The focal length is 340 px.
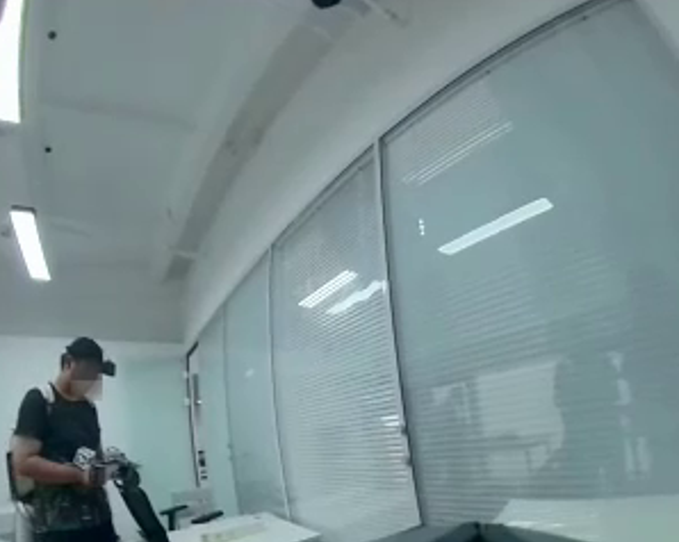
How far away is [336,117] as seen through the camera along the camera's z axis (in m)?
1.925

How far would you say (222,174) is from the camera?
3300mm

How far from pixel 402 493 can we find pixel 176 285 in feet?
14.096

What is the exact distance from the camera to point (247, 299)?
2.550 meters

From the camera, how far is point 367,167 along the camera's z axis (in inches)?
60.59

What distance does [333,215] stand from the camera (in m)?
1.704

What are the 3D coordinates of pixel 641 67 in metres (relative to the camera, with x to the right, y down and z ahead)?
(0.678, -0.582, 0.624)

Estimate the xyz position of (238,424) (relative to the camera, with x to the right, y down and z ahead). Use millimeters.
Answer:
(-789, 1057, 2476)

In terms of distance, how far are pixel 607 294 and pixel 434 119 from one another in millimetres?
918

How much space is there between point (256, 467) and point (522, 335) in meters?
2.041

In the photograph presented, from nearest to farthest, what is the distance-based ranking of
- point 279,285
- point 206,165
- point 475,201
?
point 475,201 < point 279,285 < point 206,165

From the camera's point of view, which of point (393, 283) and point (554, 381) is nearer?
point (554, 381)

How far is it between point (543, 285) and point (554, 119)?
1.565ft

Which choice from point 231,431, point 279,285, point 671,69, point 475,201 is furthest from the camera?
point 231,431

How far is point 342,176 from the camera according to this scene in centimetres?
169.6

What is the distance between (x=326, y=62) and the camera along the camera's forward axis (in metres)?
2.288

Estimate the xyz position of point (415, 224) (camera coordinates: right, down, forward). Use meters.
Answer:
(0.251, -0.164, 1.191)

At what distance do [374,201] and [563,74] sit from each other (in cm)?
82.1

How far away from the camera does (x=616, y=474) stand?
1.541 feet

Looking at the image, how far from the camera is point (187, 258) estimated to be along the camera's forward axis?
14.127ft

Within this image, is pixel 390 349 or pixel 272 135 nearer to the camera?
pixel 390 349

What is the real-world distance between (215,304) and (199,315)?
0.633 meters
